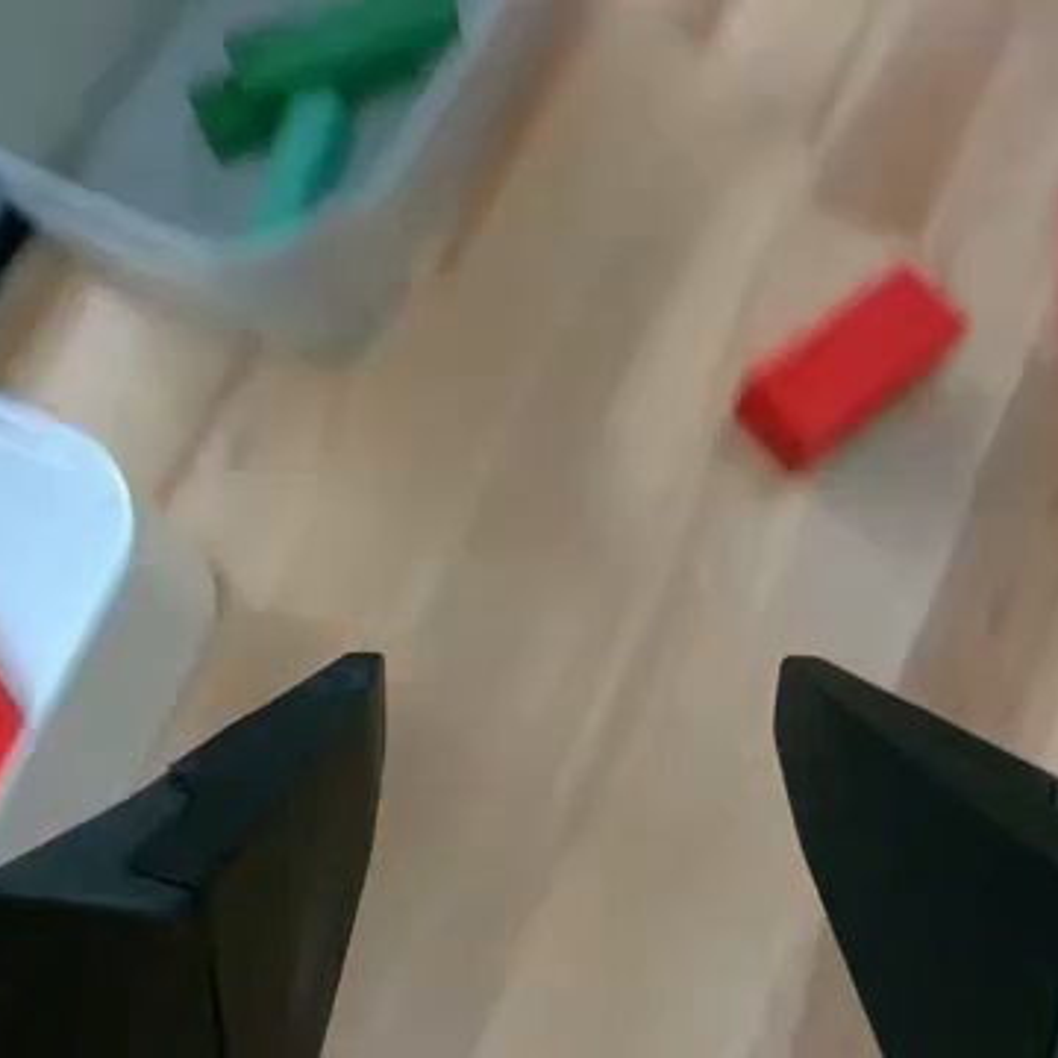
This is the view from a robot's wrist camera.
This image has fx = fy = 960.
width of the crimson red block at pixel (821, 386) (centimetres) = 2.9
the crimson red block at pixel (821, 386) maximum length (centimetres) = 6.6
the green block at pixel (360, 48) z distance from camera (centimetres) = 30.6
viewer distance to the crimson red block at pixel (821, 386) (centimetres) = 26.8
